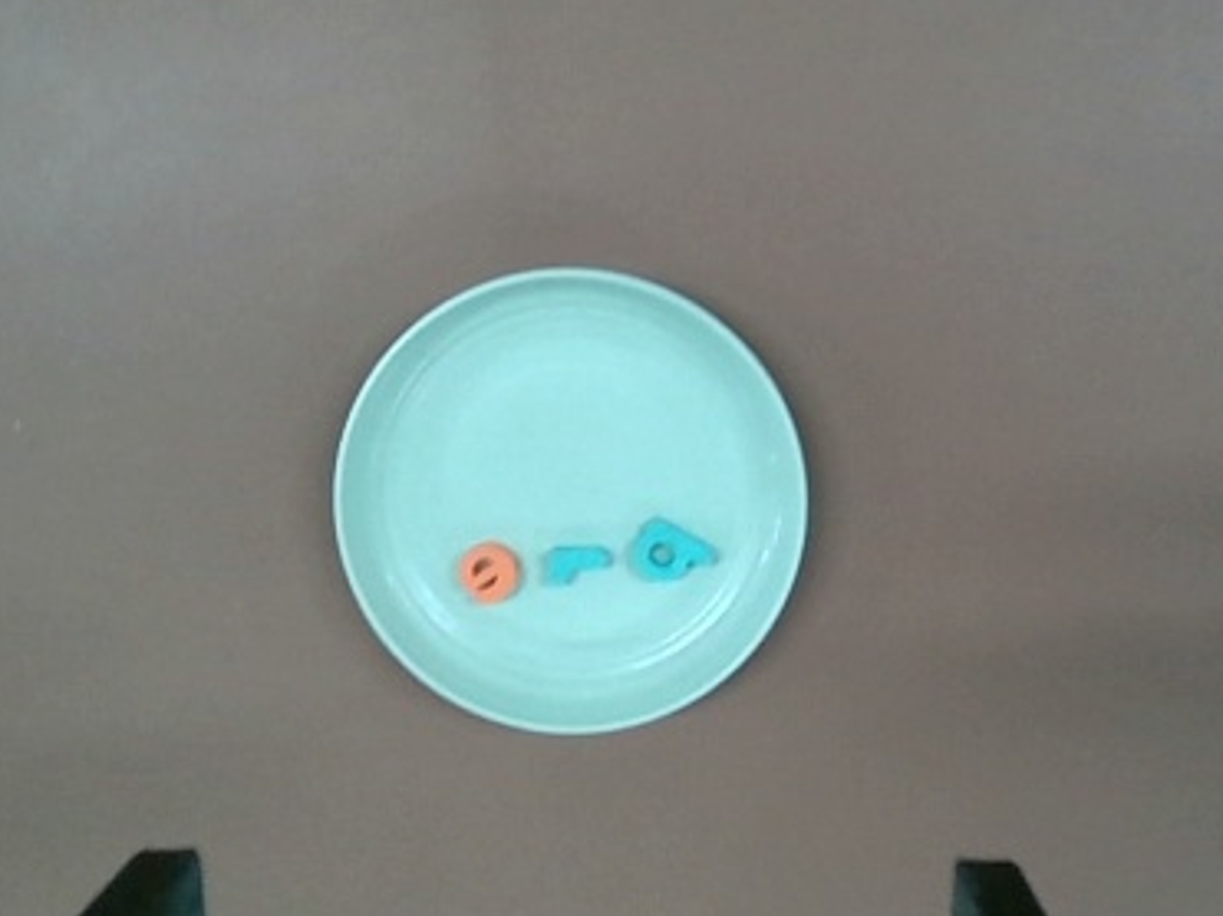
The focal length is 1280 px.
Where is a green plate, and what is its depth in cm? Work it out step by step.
Location: (568, 410)
Edge pixels: (334, 502), (805, 502)
Size in the image = 805 − 334 = 471 px
True size ≈ 19.8 cm
Depth = focal length × true size ÷ size in the image = 1280 × 19.8 ÷ 471 = 53.8 cm
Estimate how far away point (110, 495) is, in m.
0.563
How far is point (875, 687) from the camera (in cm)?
56.8
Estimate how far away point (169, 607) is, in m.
0.570
